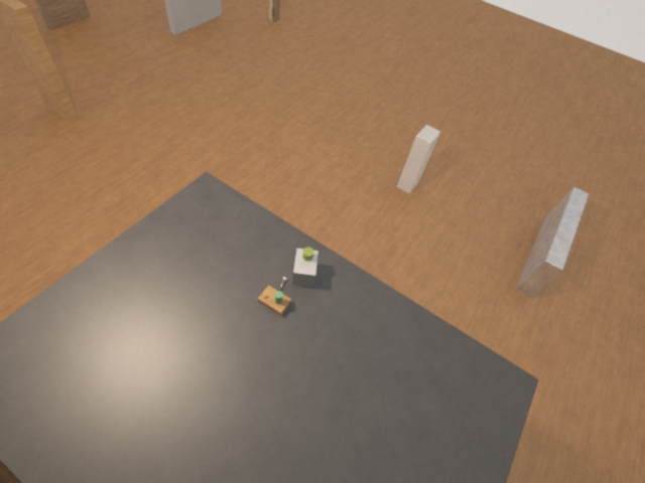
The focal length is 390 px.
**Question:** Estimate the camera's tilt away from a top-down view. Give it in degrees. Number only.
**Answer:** 37

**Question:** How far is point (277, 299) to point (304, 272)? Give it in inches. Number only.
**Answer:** 3.3

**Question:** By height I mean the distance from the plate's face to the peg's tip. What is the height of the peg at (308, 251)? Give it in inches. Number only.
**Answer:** 0.8

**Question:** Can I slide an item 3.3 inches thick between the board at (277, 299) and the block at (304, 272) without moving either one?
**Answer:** No.

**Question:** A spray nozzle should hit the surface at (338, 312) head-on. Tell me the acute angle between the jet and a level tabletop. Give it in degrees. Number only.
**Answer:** 90

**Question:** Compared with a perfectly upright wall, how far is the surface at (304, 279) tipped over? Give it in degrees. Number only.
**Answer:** 1

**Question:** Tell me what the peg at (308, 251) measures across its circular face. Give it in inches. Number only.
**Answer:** 0.9

